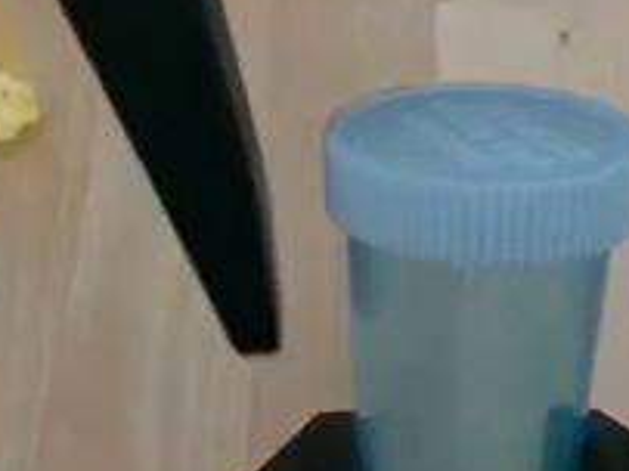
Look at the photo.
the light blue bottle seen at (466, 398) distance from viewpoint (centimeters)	8.3
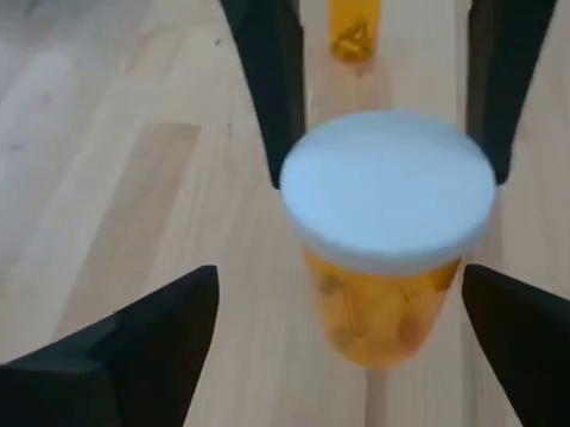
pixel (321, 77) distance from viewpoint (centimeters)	30.2
